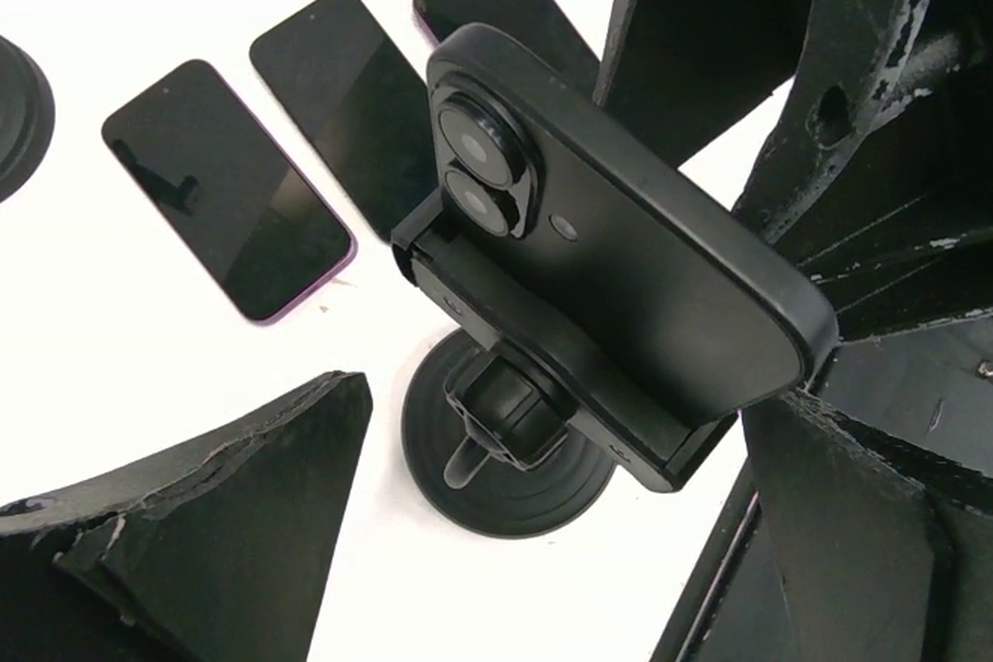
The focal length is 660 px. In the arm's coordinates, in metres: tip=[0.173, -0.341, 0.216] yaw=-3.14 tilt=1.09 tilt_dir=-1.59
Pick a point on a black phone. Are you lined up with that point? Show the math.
Black phone: at (573, 209)
Where the gripper would land, going straight down: (550, 388)
Error right in the image ≈ 0.002 m
Error up in the image ≈ 0.020 m
Image right, in the arm's axes = (cos(yaw), sin(yaw)) = (cos(-3.14), sin(-3.14)) = (-1.000, -0.002)
Image up, in the arm's axes = (-sin(yaw), cos(yaw)) = (0.002, -1.000)
Move = error right * image right + error up * image up = 0.002 * (-1.000, -0.002) + 0.020 * (0.002, -1.000) = (-0.002, -0.020) m
Goal = tip + move = (0.173, -0.341) + (-0.002, -0.020) = (0.171, -0.361) m
Length of the move = sqrt((-0.002)^2 + (-0.020)^2) = 0.02010 m
Lined up (within 0.02 m)? 0.02010 >= 0.02, so no
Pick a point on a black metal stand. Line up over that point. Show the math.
Black metal stand: at (510, 504)
Where the gripper would land, going straight down: (550, 388)
Error right in the image ≈ -0.013 m
Error up in the image ≈ -0.040 m
Image right, in the arm's axes = (cos(yaw), sin(yaw)) = (cos(-3.14), sin(-3.14)) = (-1.000, -0.002)
Image up, in the arm's axes = (-sin(yaw), cos(yaw)) = (0.002, -1.000)
Move = error right * image right + error up * image up = -0.013 * (-1.000, -0.002) + (-0.040) * (0.002, -1.000) = (0.013, 0.040) m
Goal = tip + move = (0.173, -0.341) + (0.013, 0.040) = (0.186, -0.301) m
Length of the move = sqrt(0.013^2 + 0.040^2) = 0.042 m
Lined up before the move (within 0.02 m)? 0.042 >= 0.02, so no
